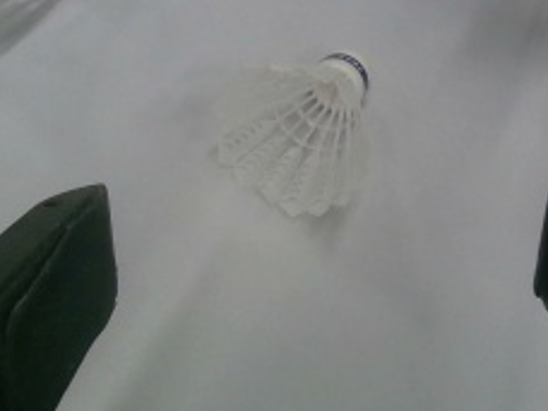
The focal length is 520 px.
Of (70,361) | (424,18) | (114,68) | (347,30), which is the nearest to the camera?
(70,361)

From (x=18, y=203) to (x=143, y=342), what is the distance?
0.067 metres

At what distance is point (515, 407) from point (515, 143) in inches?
5.33

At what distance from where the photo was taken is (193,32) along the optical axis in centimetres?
24.0

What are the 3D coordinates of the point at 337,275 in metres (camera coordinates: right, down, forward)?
(0.026, 0.028, 0.213)

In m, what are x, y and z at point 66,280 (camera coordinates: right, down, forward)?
(-0.031, 0.011, 0.078)

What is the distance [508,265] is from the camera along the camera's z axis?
0.796 feet

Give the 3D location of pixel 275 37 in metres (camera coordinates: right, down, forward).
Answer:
(0.001, -0.083, 0.255)

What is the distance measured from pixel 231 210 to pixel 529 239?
0.148 metres

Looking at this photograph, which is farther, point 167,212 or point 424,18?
point 424,18

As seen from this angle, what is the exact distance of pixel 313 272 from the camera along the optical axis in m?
0.210

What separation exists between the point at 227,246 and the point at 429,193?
102 mm

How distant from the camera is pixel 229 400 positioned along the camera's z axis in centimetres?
18.1

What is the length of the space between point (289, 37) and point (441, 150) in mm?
94

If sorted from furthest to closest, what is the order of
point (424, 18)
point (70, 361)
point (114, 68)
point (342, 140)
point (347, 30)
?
point (424, 18) → point (347, 30) → point (342, 140) → point (114, 68) → point (70, 361)

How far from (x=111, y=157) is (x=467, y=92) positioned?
0.191 meters

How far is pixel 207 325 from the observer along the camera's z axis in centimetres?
18.9

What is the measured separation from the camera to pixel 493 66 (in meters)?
0.298

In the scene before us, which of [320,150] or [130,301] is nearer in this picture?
[130,301]

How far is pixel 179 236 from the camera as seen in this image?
0.653 ft

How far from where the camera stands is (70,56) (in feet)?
0.706

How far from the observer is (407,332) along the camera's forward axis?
212mm

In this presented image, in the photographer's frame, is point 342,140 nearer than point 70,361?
No
